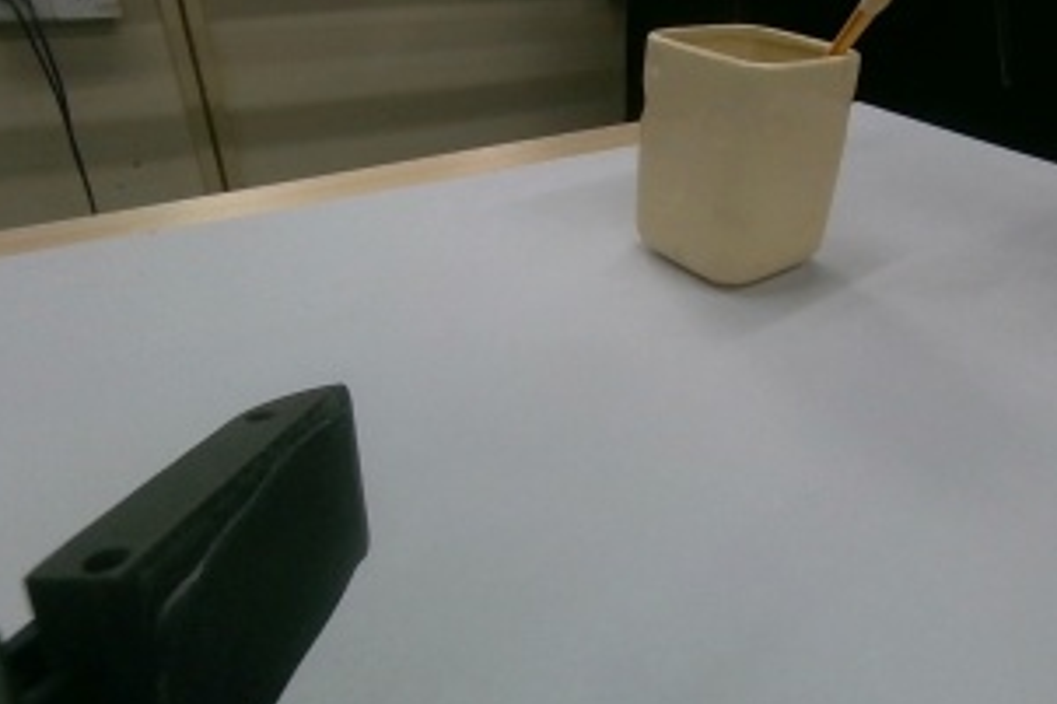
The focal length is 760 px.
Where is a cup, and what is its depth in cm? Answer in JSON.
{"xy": [736, 152], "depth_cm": 33.7}
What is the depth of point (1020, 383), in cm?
32.9
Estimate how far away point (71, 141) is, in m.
1.184
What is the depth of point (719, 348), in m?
0.334
